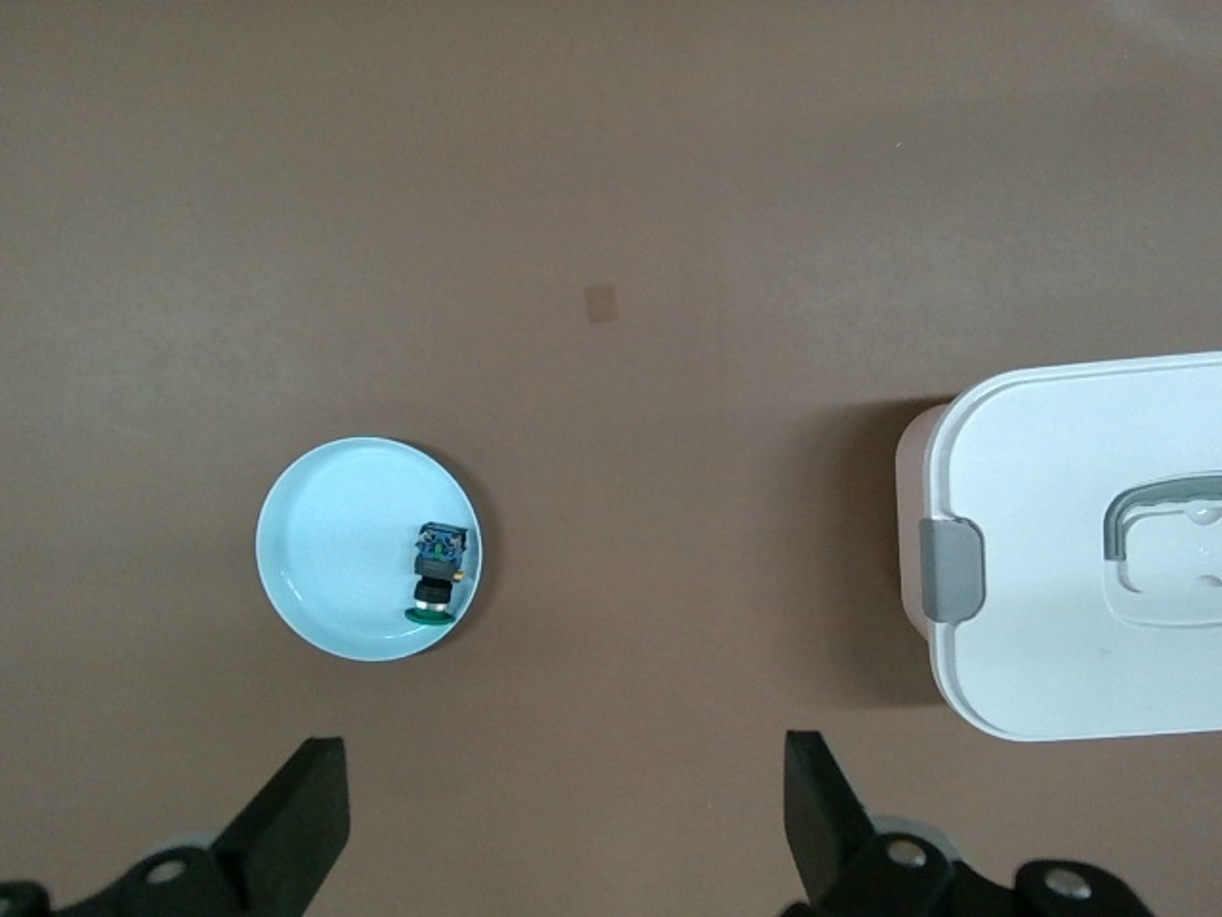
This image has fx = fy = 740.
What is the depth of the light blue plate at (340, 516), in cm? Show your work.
Real size ~ 18.3 cm
Opposite edges: (368, 438), (368, 660)
Apparent size = 660 - 438 = 222 px
Depth = focal length * real size / apparent size = 740 * 18.3 / 222 = 61.0 cm
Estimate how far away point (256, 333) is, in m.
0.600
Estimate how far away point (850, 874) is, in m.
0.101
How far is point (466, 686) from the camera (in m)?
0.626
